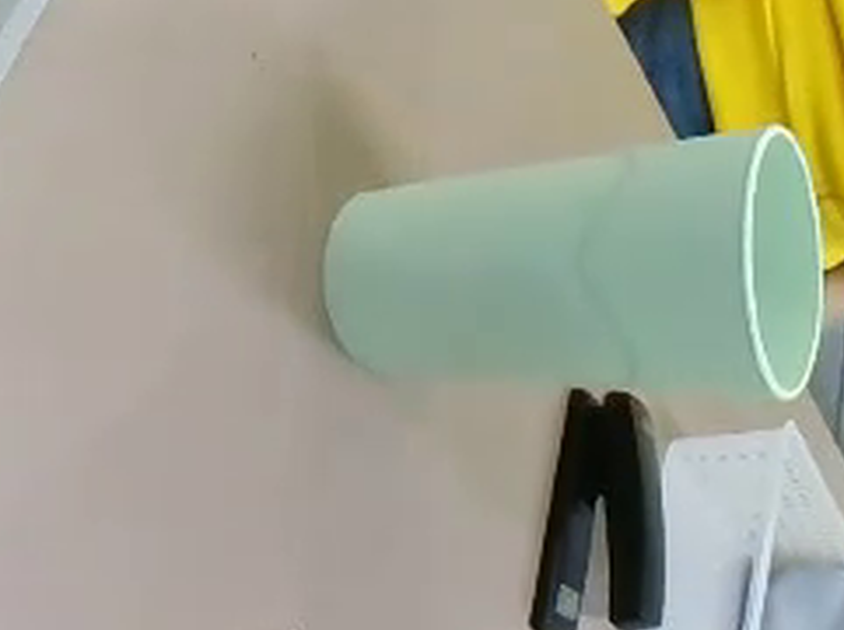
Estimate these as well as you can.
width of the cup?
7.5cm, roughly.
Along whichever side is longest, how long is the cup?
around 17.6cm
